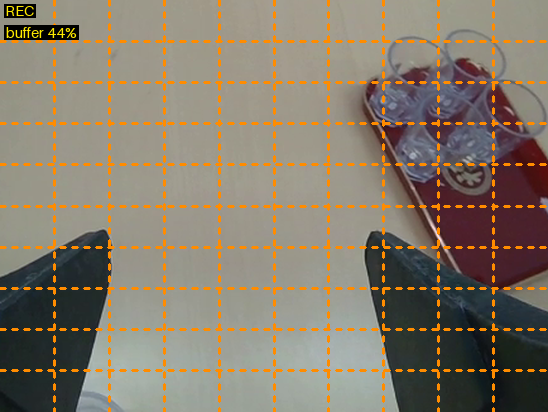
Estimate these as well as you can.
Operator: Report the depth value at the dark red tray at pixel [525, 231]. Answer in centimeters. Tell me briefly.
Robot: Roughly 48.2 cm from the viewpoint.
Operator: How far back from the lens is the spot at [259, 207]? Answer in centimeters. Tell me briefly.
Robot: Around 43.6 cm.
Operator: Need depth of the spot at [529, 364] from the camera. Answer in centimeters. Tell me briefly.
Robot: 6.5 cm.
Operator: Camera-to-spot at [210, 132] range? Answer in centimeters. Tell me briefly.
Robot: Somewhere near 45.7 cm.
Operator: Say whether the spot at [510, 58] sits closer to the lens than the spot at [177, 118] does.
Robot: No
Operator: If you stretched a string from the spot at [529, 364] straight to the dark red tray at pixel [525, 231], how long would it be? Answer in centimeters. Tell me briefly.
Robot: Approximately 46.6 cm.
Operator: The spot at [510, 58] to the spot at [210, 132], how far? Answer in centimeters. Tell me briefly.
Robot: Just about 38.4 cm.
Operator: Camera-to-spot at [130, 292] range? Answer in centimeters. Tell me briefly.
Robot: Close to 38.1 cm.
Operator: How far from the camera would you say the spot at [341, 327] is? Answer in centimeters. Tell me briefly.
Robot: Looks like 40.6 cm.
